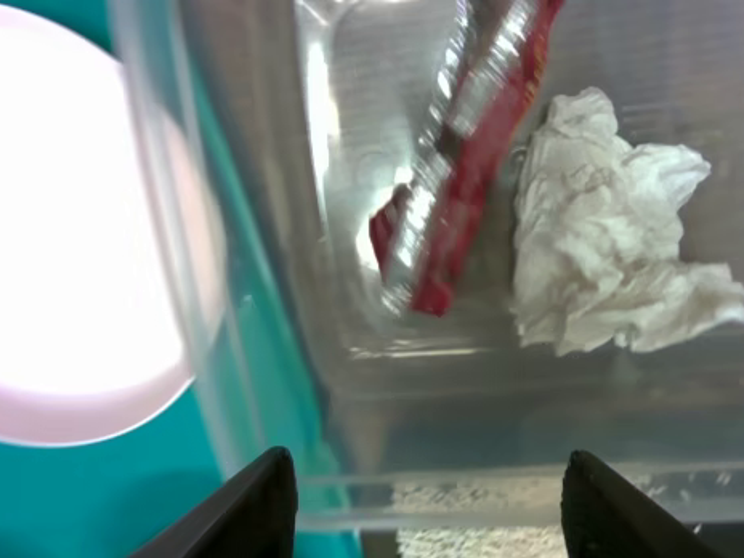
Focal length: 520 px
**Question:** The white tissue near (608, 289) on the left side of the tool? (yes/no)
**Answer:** no

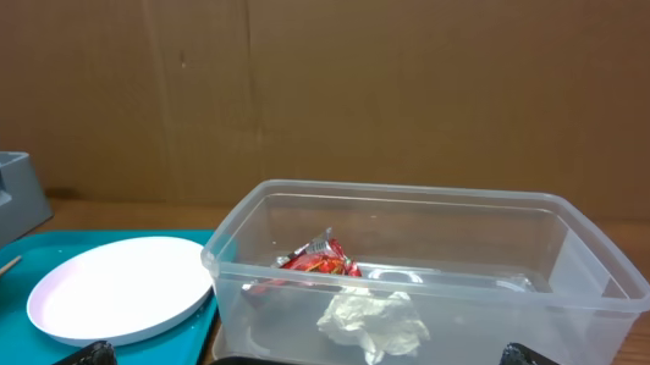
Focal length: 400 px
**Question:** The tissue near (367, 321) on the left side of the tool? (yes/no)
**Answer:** no

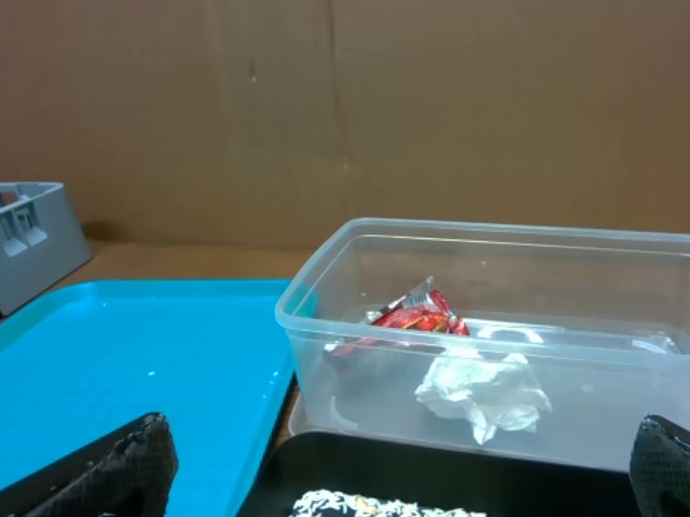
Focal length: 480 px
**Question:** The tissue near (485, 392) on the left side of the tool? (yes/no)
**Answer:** no

